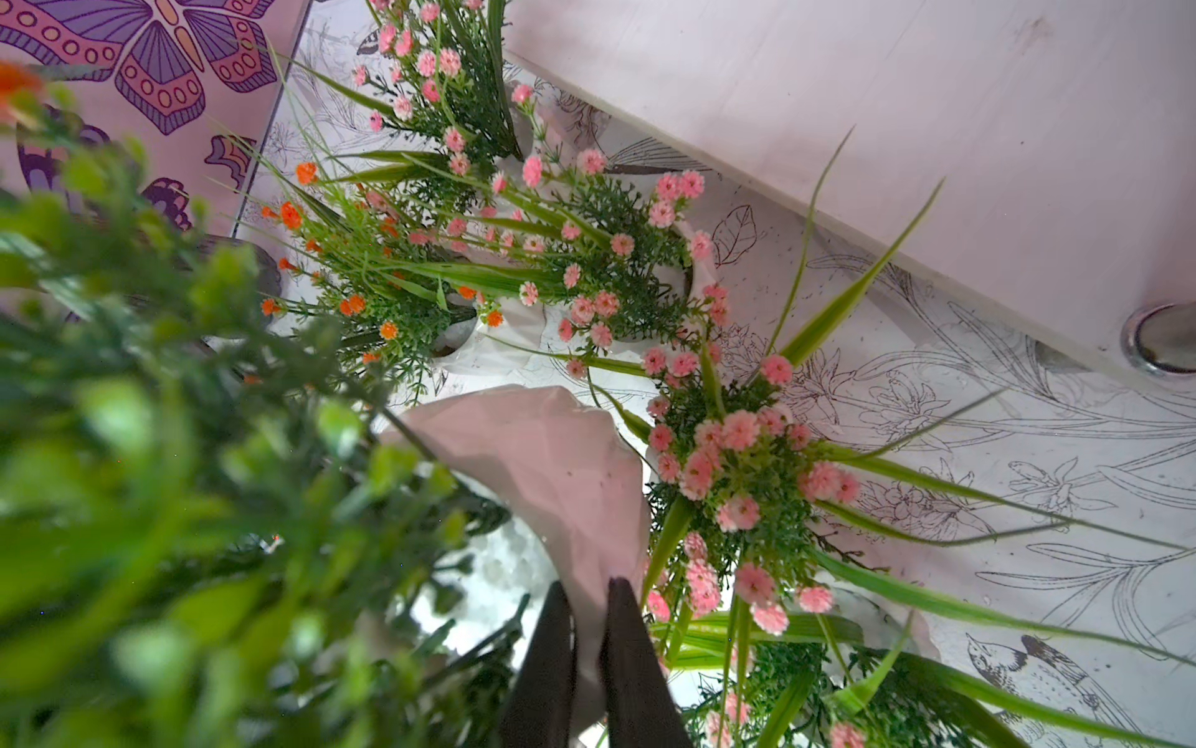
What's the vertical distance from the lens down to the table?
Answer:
31.7 centimeters
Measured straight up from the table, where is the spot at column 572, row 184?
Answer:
16.2 centimeters
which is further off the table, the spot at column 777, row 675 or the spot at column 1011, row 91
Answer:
The spot at column 777, row 675
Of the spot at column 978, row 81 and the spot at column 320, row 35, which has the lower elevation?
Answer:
The spot at column 320, row 35
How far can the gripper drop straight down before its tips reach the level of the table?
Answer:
22.5 centimeters
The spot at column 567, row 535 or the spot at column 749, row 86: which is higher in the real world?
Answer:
The spot at column 567, row 535
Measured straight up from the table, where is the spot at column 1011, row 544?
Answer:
0.0 centimeters
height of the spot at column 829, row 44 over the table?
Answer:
6.4 centimeters
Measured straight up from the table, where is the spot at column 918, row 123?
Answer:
6.4 centimeters
